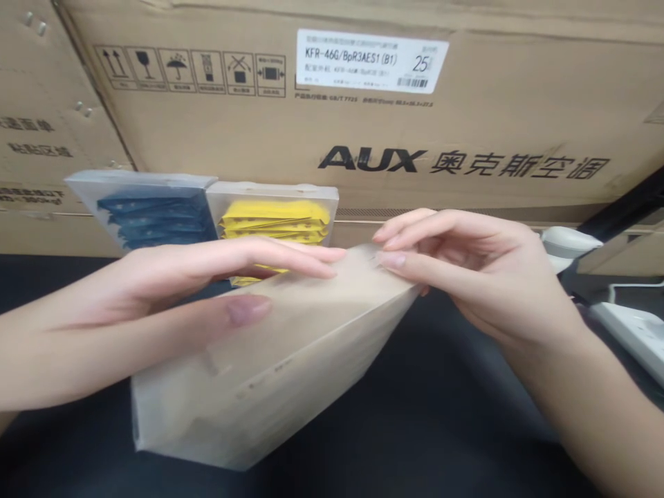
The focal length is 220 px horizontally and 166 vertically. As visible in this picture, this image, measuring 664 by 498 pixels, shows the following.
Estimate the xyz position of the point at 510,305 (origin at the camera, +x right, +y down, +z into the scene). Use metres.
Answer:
(0.085, 0.036, 0.113)

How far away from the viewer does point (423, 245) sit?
16.2cm

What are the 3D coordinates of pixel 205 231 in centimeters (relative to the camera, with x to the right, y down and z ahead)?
(-17.1, -3.1, 27.7)

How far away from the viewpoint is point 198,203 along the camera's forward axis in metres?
0.246

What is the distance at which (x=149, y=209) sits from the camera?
247mm

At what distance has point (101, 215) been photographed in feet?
0.809

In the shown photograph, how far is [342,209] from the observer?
1.058 ft

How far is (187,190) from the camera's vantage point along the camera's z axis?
0.760 feet

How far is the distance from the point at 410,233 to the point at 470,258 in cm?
5.9

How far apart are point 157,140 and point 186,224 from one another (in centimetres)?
13.4

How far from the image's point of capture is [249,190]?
0.240 meters

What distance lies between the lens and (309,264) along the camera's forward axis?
9.6cm

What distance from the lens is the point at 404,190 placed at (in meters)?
0.325

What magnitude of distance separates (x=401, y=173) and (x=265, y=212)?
0.634ft

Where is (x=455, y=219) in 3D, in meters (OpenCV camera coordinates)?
(0.067, -0.021, 0.126)
